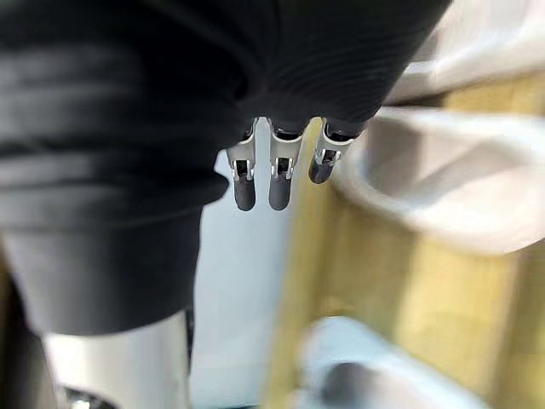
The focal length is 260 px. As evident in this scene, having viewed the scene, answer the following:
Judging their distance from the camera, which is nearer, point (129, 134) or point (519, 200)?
point (129, 134)

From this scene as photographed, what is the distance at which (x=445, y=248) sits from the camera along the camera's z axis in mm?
211

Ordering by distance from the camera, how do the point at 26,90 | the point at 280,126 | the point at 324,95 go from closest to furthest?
the point at 26,90
the point at 324,95
the point at 280,126

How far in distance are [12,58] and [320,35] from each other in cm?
5.0

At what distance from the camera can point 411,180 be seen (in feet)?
0.726

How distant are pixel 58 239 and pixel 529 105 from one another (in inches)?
10.83

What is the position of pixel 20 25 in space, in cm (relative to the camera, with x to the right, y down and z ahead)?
(-3.2, -2.5, 3.3)

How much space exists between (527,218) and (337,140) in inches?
5.21

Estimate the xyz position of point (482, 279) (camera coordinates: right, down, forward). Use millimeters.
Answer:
(161, 49, 188)

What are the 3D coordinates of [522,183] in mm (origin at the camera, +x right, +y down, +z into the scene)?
(151, -17, 148)

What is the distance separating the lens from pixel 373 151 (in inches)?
9.88

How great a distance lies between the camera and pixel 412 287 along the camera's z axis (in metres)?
0.234

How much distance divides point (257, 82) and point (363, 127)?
2.59 inches

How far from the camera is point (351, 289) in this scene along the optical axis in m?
0.308

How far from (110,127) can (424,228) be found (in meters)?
0.229

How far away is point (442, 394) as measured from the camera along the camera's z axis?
0.617 ft

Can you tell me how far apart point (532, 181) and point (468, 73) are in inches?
3.75

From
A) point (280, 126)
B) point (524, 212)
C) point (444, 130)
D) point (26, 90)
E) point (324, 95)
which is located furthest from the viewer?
point (444, 130)

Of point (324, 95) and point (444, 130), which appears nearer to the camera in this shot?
point (324, 95)

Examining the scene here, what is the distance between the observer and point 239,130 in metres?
0.061

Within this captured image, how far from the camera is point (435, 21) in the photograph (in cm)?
5.4

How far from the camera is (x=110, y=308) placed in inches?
1.77
